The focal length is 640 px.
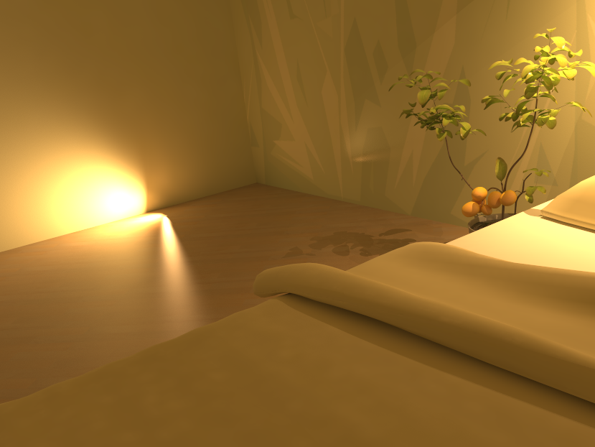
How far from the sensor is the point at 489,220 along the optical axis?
8.24 feet

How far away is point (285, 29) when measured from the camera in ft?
13.1

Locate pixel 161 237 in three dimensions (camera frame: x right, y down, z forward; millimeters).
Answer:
(-788, 81, 3699)

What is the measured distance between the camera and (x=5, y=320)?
9.12ft

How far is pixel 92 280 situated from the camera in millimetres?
3131

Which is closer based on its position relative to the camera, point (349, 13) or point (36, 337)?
point (36, 337)

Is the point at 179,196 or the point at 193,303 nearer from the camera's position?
the point at 193,303

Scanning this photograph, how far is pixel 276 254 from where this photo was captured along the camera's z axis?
10.3ft

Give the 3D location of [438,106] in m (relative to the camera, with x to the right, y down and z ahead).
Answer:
(0.55, -0.46, 2.47)

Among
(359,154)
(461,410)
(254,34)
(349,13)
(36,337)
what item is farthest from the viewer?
(254,34)

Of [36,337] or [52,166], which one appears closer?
[36,337]

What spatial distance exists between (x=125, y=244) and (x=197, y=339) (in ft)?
7.89

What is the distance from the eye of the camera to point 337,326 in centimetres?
135

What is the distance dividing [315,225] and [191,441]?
8.39 ft

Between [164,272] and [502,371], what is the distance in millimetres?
2234

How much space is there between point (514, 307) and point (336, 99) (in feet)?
8.50

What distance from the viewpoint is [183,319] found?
2545 mm

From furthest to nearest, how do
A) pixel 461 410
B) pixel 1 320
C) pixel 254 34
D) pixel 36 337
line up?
1. pixel 254 34
2. pixel 1 320
3. pixel 36 337
4. pixel 461 410

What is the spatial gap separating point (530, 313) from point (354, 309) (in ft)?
1.19

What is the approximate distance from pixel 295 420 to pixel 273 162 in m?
3.55

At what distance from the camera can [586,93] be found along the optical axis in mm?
2477

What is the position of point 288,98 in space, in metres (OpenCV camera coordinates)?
(-0.06, -0.82, 4.15)

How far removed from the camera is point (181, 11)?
13.9ft
